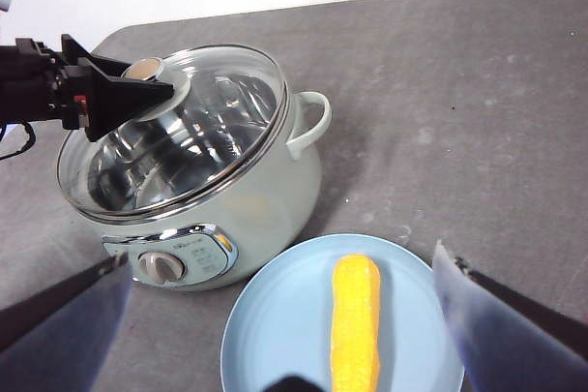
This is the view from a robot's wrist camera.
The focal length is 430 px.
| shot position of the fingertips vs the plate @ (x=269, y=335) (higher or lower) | higher |
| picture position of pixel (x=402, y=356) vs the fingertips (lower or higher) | lower |
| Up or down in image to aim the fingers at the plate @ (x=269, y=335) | down |
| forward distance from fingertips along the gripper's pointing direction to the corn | 16 centimeters |
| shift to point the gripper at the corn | right by 5 centimeters, then down by 16 centimeters |
